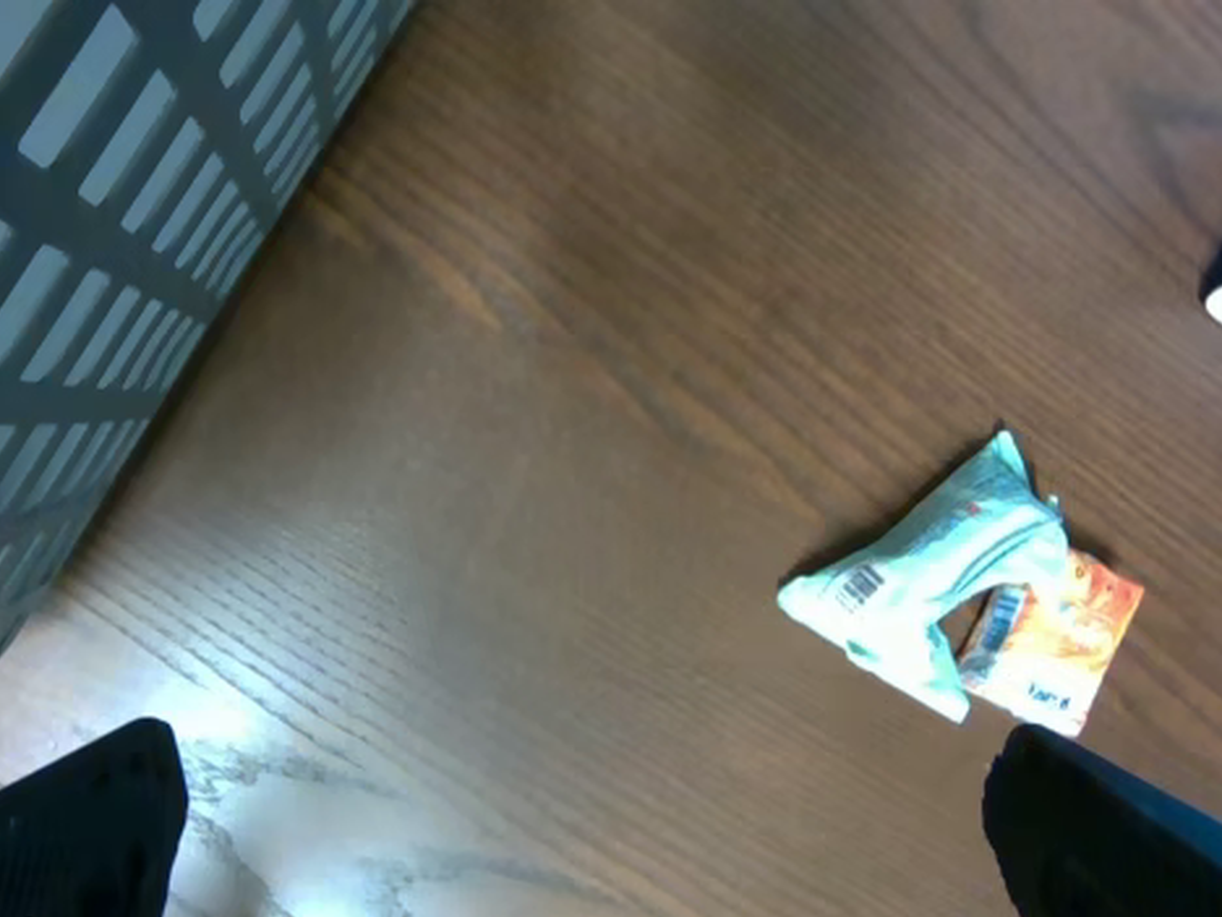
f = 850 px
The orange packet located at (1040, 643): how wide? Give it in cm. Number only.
5.4
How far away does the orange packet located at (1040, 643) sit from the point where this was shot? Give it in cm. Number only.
36.2
